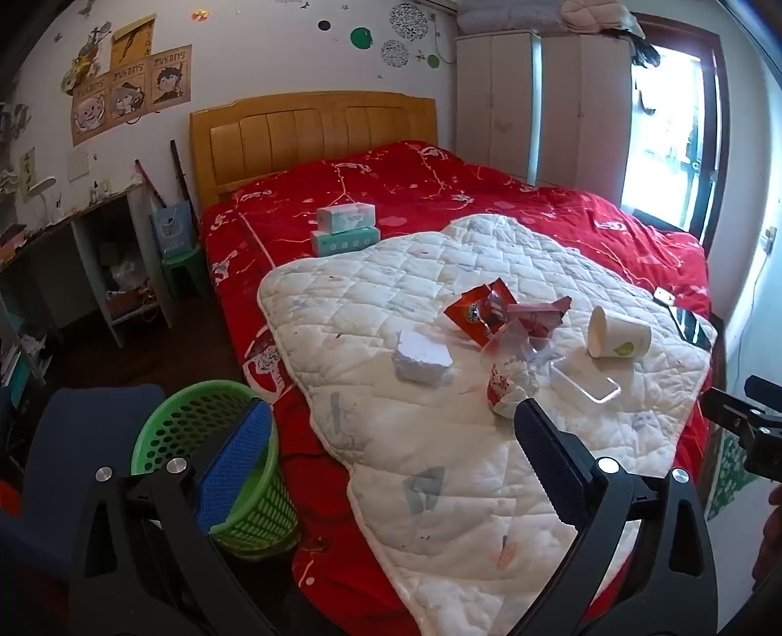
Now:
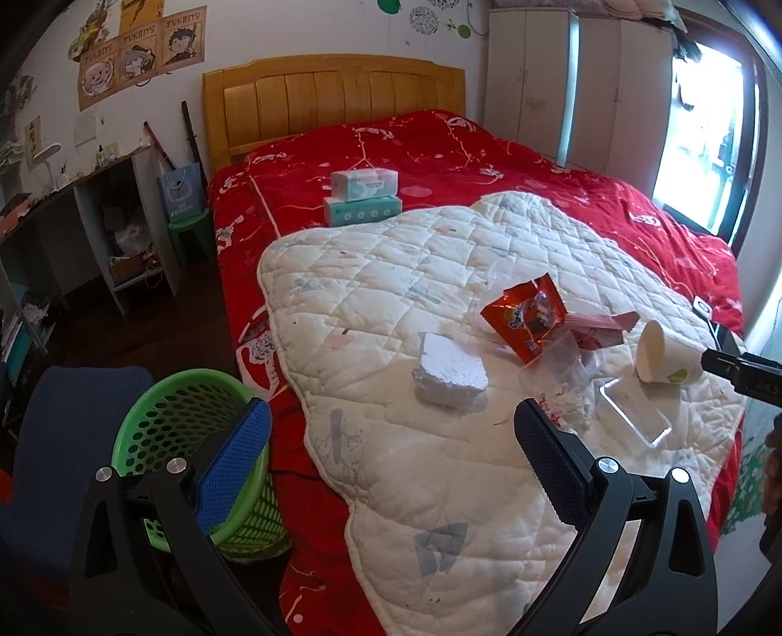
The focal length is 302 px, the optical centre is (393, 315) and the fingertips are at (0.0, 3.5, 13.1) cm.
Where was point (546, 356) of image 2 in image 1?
[502, 343]
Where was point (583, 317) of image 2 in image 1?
[525, 305]
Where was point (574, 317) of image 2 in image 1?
[516, 306]
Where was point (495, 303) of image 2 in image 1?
[456, 303]
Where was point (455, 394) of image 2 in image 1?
[426, 371]
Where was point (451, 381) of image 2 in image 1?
[422, 360]
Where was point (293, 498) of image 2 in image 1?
[301, 478]
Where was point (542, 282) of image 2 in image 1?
[495, 284]
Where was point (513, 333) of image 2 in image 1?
[472, 326]
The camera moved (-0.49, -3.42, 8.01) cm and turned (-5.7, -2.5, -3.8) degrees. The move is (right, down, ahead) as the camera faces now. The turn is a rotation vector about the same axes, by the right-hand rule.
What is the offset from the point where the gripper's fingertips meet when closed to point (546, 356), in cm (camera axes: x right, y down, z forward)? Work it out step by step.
Same point in image 1: (502, 343)
Lens distortion: too large to triangulate
Depth by eye ≈ 29.3 cm
Right of the camera ≈ 16.5 cm
Down from the camera ≈ 4.4 cm
Offset = (right, down, depth) - fingertips = (16.5, 4.4, 29.3) - (0.0, 3.5, 13.1) = (16.5, 0.9, 16.2) cm
If I closed now, would that point be between the fingertips? no
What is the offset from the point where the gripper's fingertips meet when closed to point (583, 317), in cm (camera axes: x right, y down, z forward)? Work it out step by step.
Same point in image 1: (525, 305)
Lens distortion: too large to triangulate
Depth by eye ≈ 22.6 cm
Right of the camera ≈ 16.7 cm
Down from the camera ≈ 0.2 cm
Offset = (right, down, depth) - fingertips = (16.7, 0.2, 22.6) - (0.0, 3.5, 13.1) = (16.7, -3.3, 9.5) cm
If I closed now, would that point be between the fingertips? no
